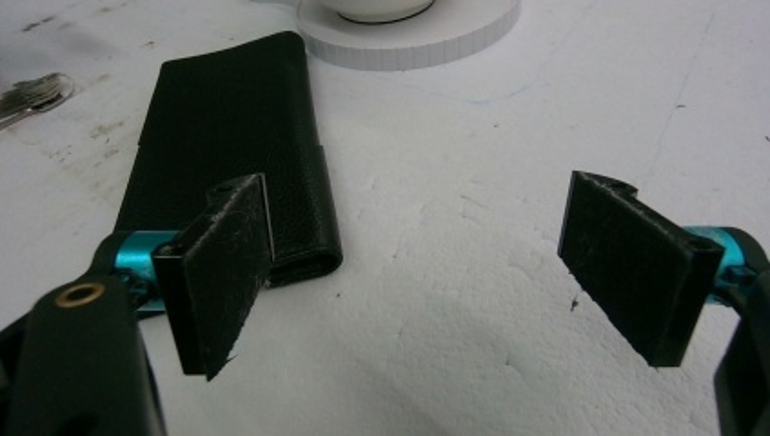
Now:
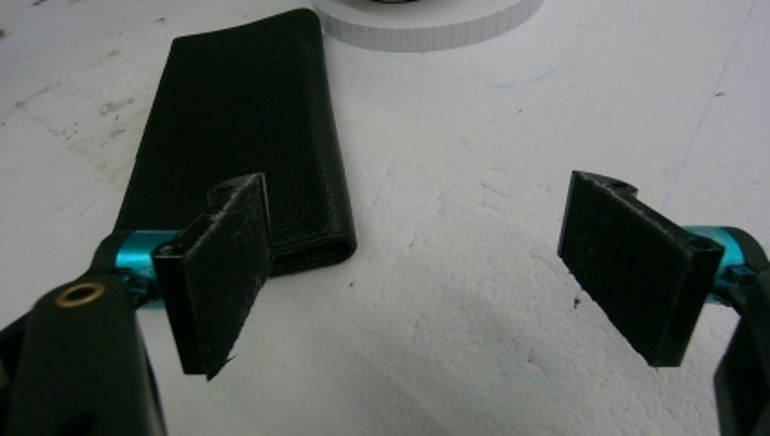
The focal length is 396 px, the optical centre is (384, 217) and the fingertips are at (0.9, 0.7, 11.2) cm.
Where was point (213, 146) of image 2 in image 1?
[203, 165]
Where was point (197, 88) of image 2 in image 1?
[186, 110]
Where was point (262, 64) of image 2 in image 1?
[248, 86]
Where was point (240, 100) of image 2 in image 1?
[228, 121]
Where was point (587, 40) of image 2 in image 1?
[558, 57]
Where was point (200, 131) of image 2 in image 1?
[190, 151]
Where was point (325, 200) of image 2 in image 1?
[312, 215]
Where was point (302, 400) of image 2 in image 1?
[292, 407]
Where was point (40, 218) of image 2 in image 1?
[35, 238]
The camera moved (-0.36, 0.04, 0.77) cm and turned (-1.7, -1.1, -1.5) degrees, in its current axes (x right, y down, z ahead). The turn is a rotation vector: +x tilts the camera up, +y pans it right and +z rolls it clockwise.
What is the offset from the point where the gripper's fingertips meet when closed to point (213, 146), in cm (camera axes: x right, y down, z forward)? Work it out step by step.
Same point in image 1: (203, 165)
Lens distortion: small
Without the rotation = (203, 165) rotated by (1.7, 1.1, 1.5) degrees = (213, 149)
Shift in y = 149 - 146 = 3 px, too small to triangulate
Estimated depth ≈ 17.7 cm
Right of the camera = (x - centre x) * depth / focal length = (213 - 384) * 17.7 / 396 = -7.6 cm
Down from the camera = (y - centre y) * depth / focal length = (146 - 217) * 17.7 / 396 = -3.2 cm
Offset = (right, down, depth) - fingertips = (-7.6, -3.2, 17.7) - (0.9, 0.7, 11.2) = (-8.5, -3.9, 6.5) cm
Between the fingers? no
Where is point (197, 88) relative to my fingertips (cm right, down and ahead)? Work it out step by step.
Same point in image 1: (186, 110)
Lens distortion: small
Without the rotation = (186, 110) rotated by (1.7, 1.1, 1.5) degrees = (197, 93)
Shift in y = 93 - 88 = 5 px, too small to triangulate
Estimated depth ≈ 21.0 cm
Right of the camera = (x - centre x) * depth / focal length = (197 - 384) * 21.0 / 396 = -9.9 cm
Down from the camera = (y - centre y) * depth / focal length = (88 - 217) * 21.0 / 396 = -6.8 cm
Offset = (right, down, depth) - fingertips = (-9.9, -6.8, 21.0) - (0.9, 0.7, 11.2) = (-10.8, -7.5, 9.8) cm
Between the fingers? no
